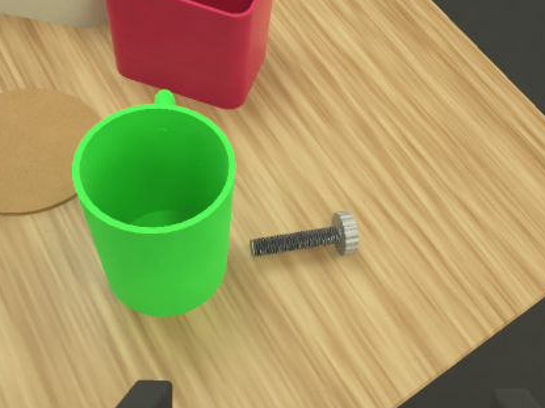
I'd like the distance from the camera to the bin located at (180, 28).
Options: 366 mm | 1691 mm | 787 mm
366 mm
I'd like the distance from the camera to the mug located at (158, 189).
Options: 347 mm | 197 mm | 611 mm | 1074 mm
347 mm
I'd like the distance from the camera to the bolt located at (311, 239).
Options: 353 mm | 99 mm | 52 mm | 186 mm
353 mm
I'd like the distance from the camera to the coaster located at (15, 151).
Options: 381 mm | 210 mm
381 mm
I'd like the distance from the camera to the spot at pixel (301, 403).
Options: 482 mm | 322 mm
322 mm
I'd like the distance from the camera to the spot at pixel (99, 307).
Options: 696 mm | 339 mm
339 mm
